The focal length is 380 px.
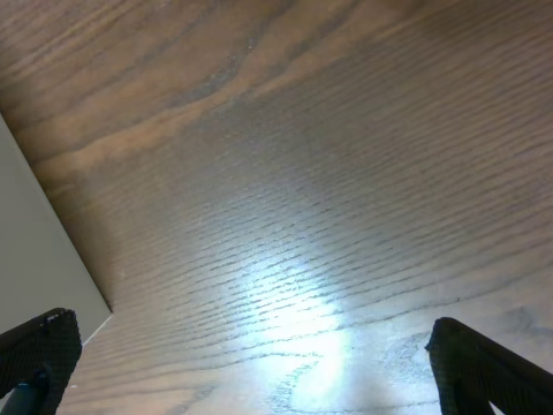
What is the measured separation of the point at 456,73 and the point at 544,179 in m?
0.077

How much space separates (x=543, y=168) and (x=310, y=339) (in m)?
0.175

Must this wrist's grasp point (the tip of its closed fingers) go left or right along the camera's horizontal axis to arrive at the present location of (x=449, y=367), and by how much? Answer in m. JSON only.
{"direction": "right", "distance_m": 0.047}

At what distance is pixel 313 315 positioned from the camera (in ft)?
0.846

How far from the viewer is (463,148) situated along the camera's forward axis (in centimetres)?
21.8

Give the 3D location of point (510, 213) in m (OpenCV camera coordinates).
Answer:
(0.135, 0.004, 0.224)

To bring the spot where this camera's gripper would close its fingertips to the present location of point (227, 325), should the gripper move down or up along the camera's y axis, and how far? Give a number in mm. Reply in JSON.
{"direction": "down", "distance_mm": 51}

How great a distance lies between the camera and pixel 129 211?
25.4 centimetres

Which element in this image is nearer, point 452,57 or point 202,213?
point 452,57

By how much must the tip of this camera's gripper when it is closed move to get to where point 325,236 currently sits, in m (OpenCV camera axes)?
(0.037, -0.016, 0.147)

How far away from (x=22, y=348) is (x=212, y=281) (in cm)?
19.0

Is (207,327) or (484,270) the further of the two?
(207,327)

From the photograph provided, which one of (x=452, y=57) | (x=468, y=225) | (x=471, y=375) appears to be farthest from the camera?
(x=468, y=225)

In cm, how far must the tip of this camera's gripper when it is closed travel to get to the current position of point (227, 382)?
21.4

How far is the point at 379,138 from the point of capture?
8.71 inches

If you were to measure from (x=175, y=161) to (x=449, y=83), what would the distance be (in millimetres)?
167

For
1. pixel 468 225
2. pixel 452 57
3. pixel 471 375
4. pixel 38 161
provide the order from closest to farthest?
pixel 471 375, pixel 452 57, pixel 468 225, pixel 38 161

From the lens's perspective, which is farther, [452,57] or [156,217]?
[156,217]

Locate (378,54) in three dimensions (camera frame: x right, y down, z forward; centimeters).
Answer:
(5.6, -8.4, 20.9)

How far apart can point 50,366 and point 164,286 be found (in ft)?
0.622

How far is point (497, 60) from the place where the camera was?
204 mm

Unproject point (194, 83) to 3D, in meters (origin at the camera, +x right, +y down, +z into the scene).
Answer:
(-0.051, -0.076, 0.225)

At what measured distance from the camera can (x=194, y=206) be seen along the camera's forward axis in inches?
9.72

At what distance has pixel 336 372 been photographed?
0.879 ft

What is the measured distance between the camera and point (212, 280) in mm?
260

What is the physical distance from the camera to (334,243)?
0.794ft

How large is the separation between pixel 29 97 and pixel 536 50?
0.303 meters
